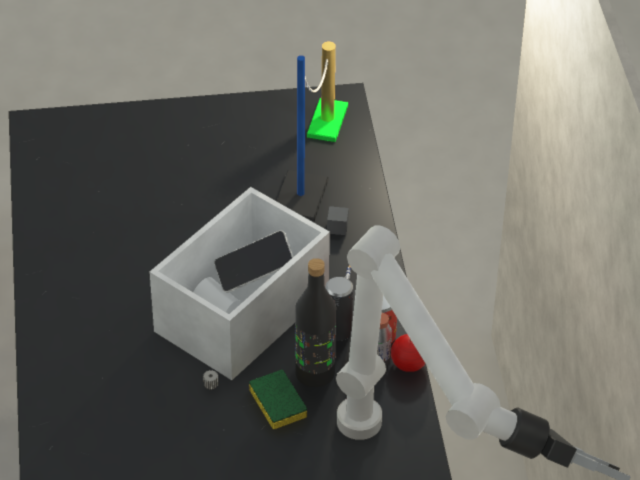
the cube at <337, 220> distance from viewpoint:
4.03 m.
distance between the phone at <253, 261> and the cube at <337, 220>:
0.27 m.
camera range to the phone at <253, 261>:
3.84 m.
